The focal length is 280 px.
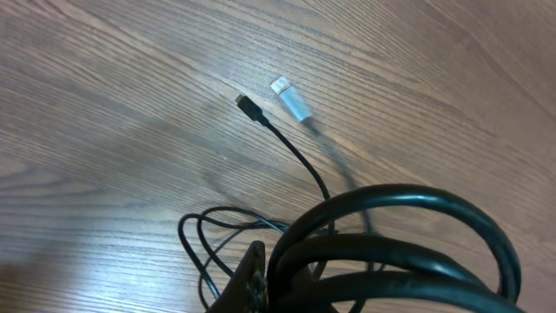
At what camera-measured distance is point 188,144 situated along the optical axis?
0.321 m

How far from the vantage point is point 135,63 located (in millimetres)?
290

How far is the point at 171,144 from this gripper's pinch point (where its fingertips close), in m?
0.254

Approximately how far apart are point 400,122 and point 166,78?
314 millimetres

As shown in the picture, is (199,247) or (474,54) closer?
(199,247)

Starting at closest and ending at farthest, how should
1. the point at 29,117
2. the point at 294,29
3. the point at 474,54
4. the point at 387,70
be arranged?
the point at 29,117
the point at 294,29
the point at 387,70
the point at 474,54

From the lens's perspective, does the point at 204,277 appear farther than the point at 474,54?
No

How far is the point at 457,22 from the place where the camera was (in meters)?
0.402

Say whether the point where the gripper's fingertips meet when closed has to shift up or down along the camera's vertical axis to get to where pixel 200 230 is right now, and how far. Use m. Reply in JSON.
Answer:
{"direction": "down", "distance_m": 0.056}

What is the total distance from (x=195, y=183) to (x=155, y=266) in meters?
0.111

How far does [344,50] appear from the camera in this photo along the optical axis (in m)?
0.358

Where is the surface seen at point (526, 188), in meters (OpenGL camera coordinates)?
(0.454, -0.058, -0.514)

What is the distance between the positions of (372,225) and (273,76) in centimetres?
26.1

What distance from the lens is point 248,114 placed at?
13.19 inches

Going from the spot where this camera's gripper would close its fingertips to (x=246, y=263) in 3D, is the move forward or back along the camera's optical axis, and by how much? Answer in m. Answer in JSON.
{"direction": "back", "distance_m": 0.020}

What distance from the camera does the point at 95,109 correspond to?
0.287 meters

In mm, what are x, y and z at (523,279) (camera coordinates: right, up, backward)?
(490, -246, -560)

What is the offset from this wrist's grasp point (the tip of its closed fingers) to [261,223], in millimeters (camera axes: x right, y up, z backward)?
(-22, -52, -270)

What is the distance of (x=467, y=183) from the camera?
0.466 m

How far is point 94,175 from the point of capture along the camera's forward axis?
11.69 inches

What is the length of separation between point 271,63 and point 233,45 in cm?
4.8

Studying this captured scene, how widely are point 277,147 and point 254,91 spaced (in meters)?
0.073

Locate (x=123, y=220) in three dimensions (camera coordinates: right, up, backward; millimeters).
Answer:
(-174, -71, -314)

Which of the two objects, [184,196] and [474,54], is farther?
[474,54]

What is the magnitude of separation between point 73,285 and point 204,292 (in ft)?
0.475

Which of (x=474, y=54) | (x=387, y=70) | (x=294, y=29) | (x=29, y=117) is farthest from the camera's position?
(x=474, y=54)

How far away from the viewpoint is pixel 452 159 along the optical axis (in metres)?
0.446
